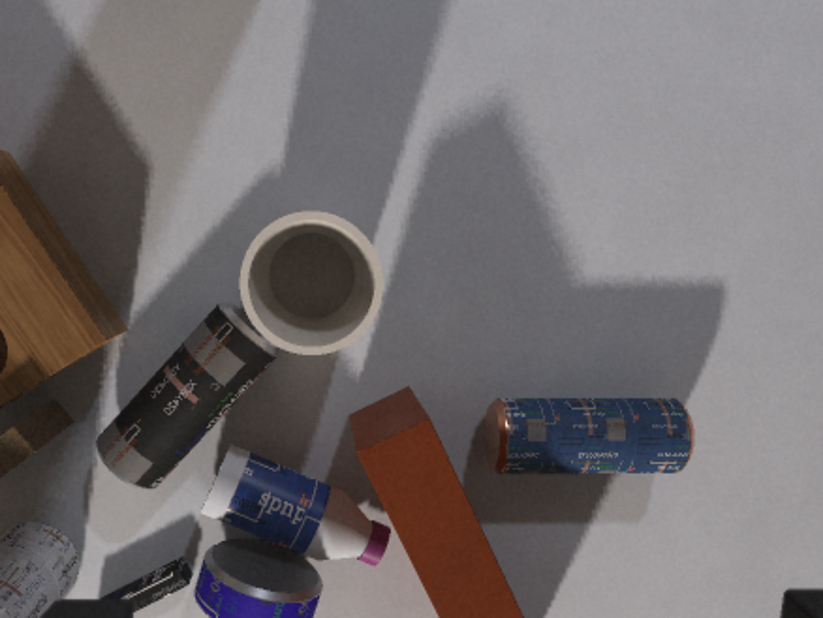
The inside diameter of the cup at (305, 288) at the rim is 7.2 centimeters.
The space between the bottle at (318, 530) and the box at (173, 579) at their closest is 4.9 centimeters.
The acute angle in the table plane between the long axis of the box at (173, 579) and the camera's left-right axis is 27°.
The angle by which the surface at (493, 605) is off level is 0°.
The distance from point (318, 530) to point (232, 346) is 13.8 centimeters.
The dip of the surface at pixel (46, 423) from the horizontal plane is 90°.
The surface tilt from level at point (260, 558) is 90°.
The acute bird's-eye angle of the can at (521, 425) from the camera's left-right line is 1°.
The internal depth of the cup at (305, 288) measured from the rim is 9.5 centimeters.
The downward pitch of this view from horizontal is 81°.
